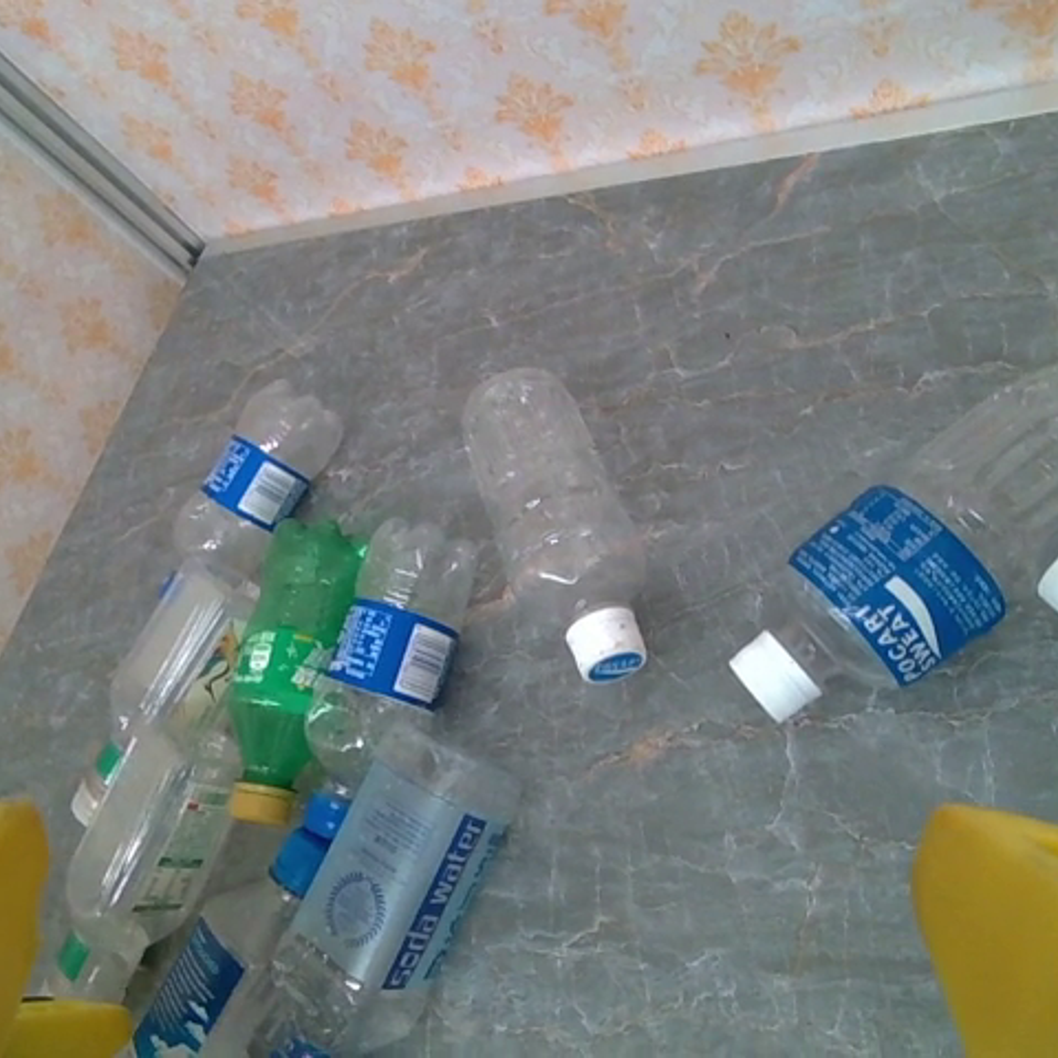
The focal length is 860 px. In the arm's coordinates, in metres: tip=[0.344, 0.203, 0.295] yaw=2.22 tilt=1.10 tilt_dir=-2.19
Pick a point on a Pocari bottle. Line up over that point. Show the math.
Pocari bottle: pixel (913, 574)
Where the gripper would land: (893, 991)
Error right in the image ≈ 0.044 m
Error up in the image ≈ 0.121 m
Image right, in the arm's axes = (cos(yaw), sin(yaw)) = (cos(2.22), sin(2.22)) = (-0.605, 0.797)
Image up, in the arm's axes = (-sin(yaw), cos(yaw)) = (-0.797, -0.605)
Move = error right × image right + error up × image up = 0.044 × (-0.605, 0.797) + 0.121 × (-0.797, -0.605) = (-0.123, -0.038) m
Target = tip + move = (0.344, 0.203) + (-0.123, -0.038) = (0.221, 0.165) m
Length of the move = √((-0.123)² + (-0.038)²) = 0.129 m
Already lined up (within 0.02 m)? 0.129 ≥ 0.02, so no
